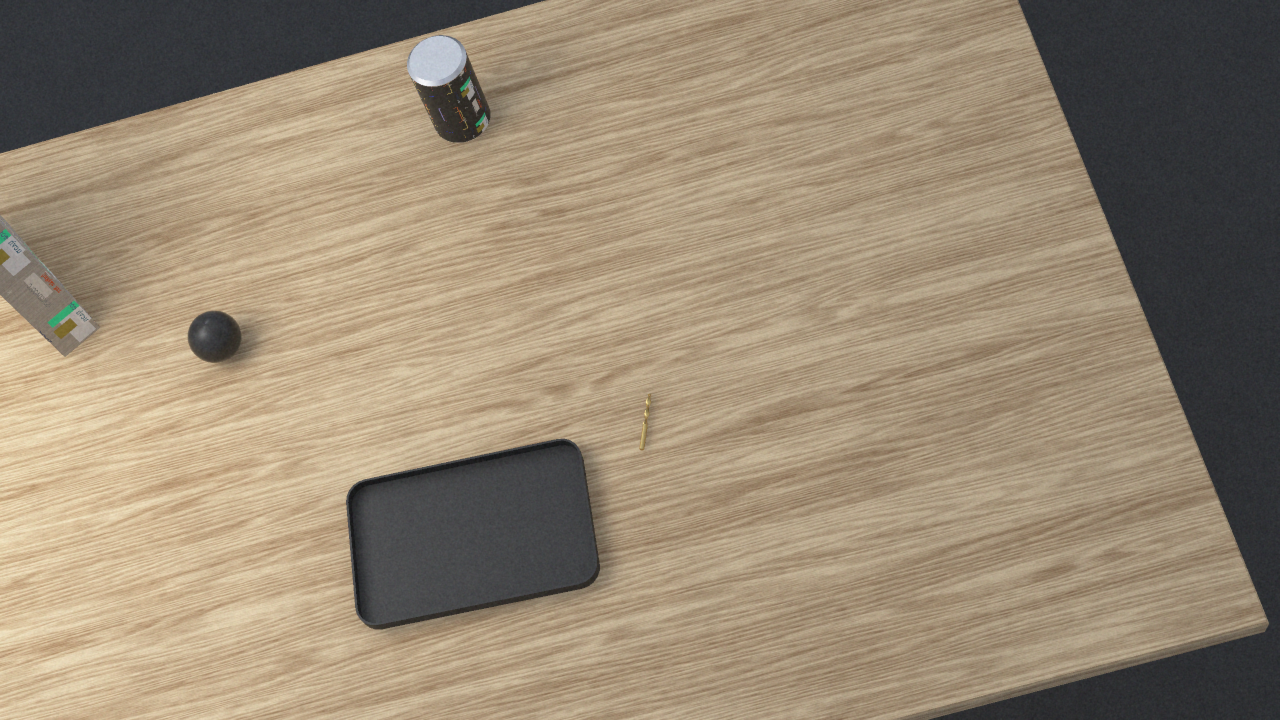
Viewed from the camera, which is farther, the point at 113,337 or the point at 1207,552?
the point at 113,337

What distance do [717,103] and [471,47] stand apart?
30.5 cm

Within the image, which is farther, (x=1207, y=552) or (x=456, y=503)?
(x=456, y=503)

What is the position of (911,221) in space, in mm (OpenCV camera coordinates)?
(287, -146, 1869)

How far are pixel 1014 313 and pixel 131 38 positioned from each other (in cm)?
178.9

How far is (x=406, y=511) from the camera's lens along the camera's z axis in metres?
1.813

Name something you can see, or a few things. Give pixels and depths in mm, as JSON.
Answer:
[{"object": "tray", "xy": [471, 534], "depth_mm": 1790}, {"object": "ball", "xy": [214, 336], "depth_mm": 1880}]

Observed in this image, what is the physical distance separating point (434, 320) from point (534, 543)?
0.286 metres

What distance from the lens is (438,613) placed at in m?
1.749

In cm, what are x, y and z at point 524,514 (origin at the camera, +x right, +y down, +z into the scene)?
(-11.7, 15.6, 179.1)

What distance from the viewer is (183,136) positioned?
2.065 meters

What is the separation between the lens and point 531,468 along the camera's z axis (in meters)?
1.812

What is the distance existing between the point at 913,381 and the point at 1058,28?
3.704 feet

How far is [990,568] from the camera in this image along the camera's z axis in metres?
1.695

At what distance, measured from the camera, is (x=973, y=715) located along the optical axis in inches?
90.21

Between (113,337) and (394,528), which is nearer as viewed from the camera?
(394,528)

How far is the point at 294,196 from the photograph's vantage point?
2.005m

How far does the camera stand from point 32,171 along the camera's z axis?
2.077 meters
